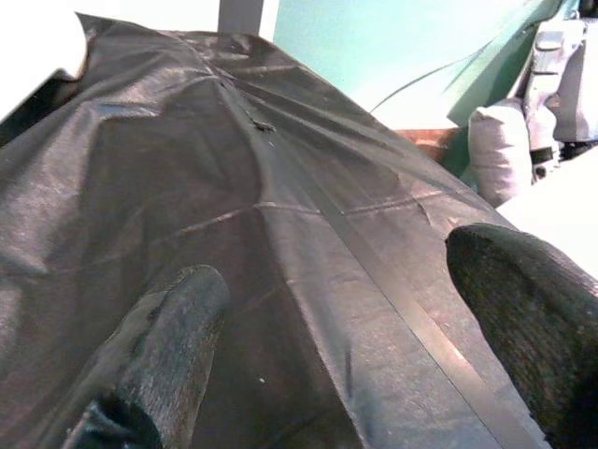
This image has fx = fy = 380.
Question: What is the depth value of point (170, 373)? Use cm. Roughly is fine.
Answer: That's 7 cm.

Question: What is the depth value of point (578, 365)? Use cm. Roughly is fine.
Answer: That's 6 cm.

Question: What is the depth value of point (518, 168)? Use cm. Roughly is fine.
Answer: That's 94 cm.

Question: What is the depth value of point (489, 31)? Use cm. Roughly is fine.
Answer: That's 88 cm.

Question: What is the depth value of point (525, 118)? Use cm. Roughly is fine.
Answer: That's 96 cm.

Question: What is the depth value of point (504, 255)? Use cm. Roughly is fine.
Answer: That's 8 cm.

